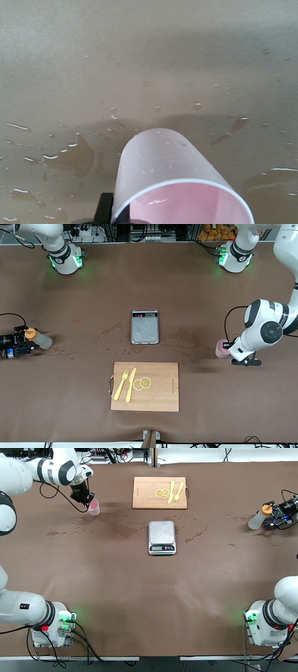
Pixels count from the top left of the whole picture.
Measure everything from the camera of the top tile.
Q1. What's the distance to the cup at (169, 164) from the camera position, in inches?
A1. It's about 5.3 inches away.

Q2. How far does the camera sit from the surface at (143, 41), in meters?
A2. Looks like 0.225 meters.

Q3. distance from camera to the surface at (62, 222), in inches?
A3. It's about 10.6 inches away.

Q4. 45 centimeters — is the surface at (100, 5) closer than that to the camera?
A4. yes

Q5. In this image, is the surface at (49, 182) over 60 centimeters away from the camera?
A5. no

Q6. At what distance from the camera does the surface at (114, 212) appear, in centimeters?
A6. Approximately 13.1 centimeters.

